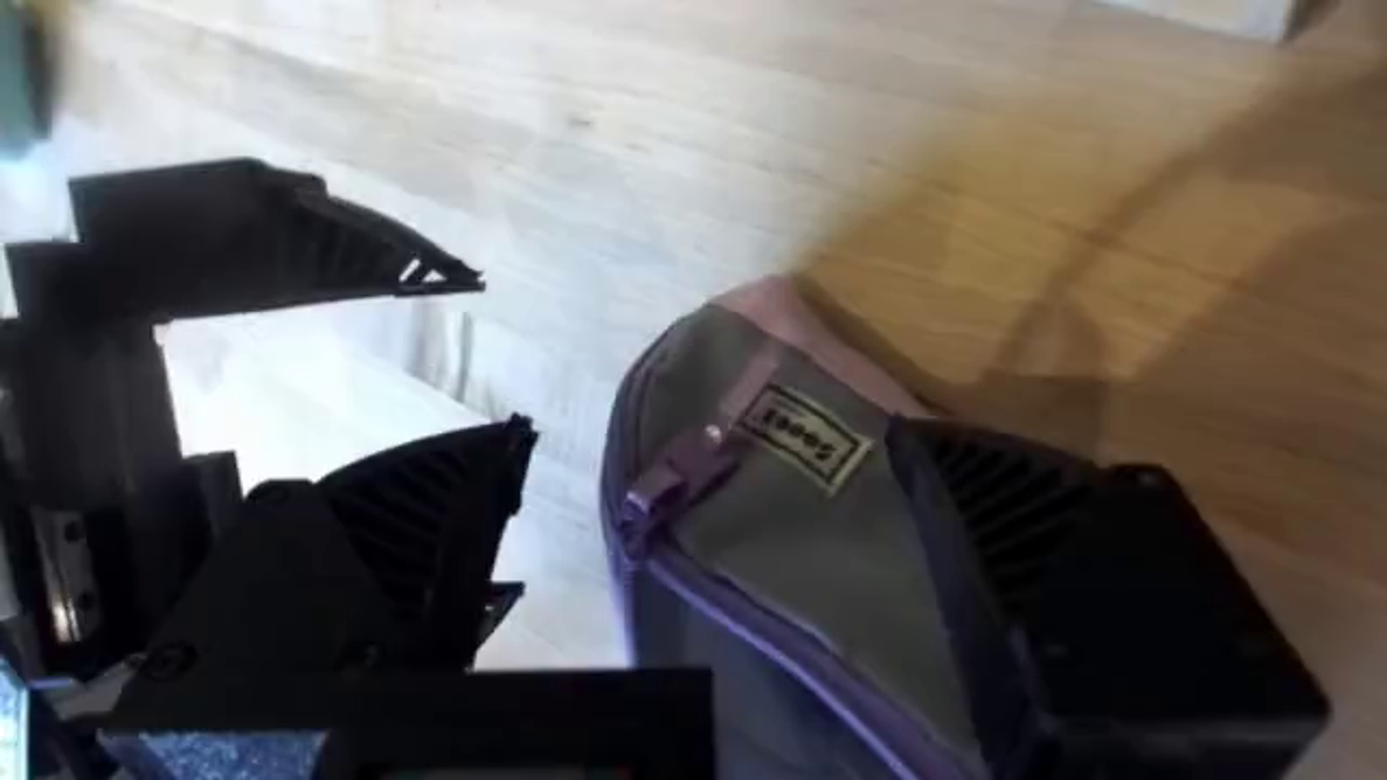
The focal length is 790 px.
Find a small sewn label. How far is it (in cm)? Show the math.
Position in the image: (792, 425)
Opposite edges: (756, 400), (853, 470)
Size in the image = sqrt((853 - 756)^2 + (470 - 400)^2) = 120 px
True size ≈ 3.4 cm
Distance from the camera = focal length * true size / size in the image = 790 * 3.4 / 120 = 22.4 cm
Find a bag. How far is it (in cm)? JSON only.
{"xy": [874, 560], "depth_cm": 20.6}
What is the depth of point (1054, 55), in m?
0.232
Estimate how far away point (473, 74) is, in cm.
36.3
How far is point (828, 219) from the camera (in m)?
0.275
